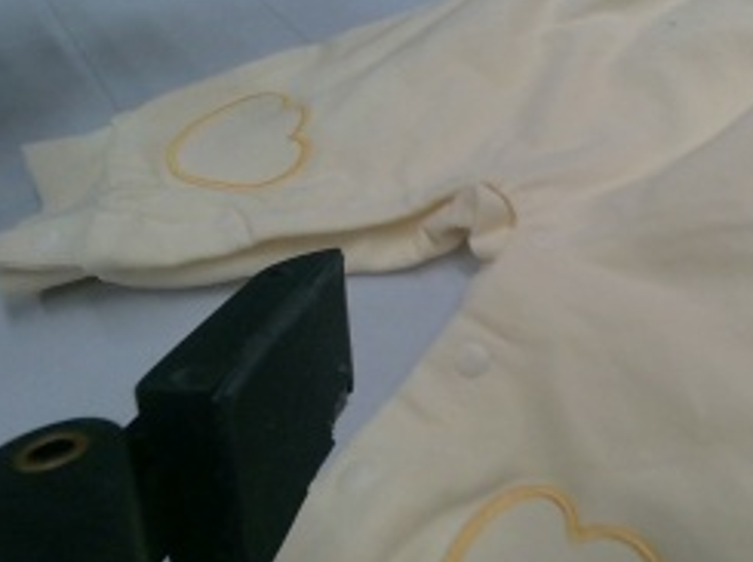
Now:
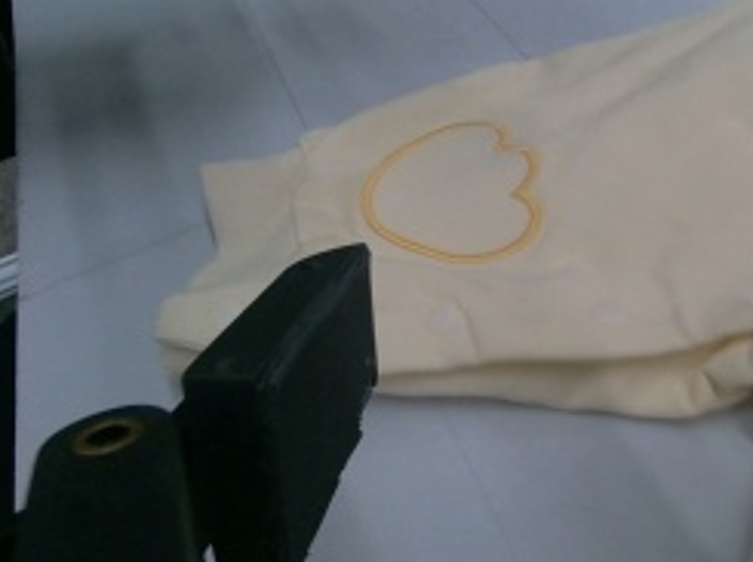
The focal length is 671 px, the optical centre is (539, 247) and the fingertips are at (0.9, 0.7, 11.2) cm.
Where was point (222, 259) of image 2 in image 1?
[48, 211]
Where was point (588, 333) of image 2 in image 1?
[337, 215]
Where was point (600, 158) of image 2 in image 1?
[358, 103]
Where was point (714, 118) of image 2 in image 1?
[447, 66]
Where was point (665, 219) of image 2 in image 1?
[404, 137]
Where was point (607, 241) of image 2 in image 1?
[359, 157]
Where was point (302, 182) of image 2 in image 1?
[114, 148]
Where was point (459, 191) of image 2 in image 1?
[248, 142]
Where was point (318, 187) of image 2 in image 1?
[128, 149]
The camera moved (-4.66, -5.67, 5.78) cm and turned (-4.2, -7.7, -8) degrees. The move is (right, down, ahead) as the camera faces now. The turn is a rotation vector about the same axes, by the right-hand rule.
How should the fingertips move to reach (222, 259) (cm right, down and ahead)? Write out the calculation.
Match in image 1: (48, 211)
Lens distortion: small
Corrected for the turn = (48, 211) rotated by (4.2, 7.7, 8) degrees = (183, 109)
Disparity in y = 109 - 259 = -150 px
Pixels from centre = 109 - 247 = -138 px
Depth = (focal length * move down - pixels from centre * move ahead) / disparity = (671 * (-5.67) - (-138) * 5.78) / (-150) = (-3804.57 - (-797.64)) / (-150) = -3006.93 / (-150) = 20.0 cm
Right of the camera = (x - centre x) * depth / focal length = (222 - 539) * 20.0 / 671 = -9.4 cm
Down from the camera = (y - centre y) * depth / focal length = (259 - 247) * 20.0 / 671 = 0.4 cm
From the fingertips = (right, down, depth) - fingertips = (-9.4, 0.4, 20.0) - (0.9, 0.7, 11.2) = (-10.3, -0.3, 8.8) cm
Between the fingers? no
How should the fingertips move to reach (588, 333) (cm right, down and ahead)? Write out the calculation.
Match in image 1: (337, 215)
Lens distortion: small
Corrected for the turn = (337, 215) rotated by (4.2, 7.7, 8) degrees = (440, 146)
Disparity in y = 146 - 333 = -187 px
Pixels from centre = 146 - 247 = -101 px
Depth = (focal length * move down - pixels from centre * move ahead) / disparity = (671 * (-5.67) - (-101) * 5.78) / (-187) = (-3804.57 - (-583.78)) / (-187) = -3220.79 / (-187) = 17.2 cm
Right of the camera = (x - centre x) * depth / focal length = (588 - 539) * 17.2 / 671 = 1.3 cm
Down from the camera = (y - centre y) * depth / focal length = (333 - 247) * 17.2 / 671 = 2.2 cm
From the fingertips = (right, down, depth) - fingertips = (1.3, 2.2, 17.2) - (0.9, 0.7, 11.2) = (0.4, 1.5, 6.0) cm
Between the fingers? no
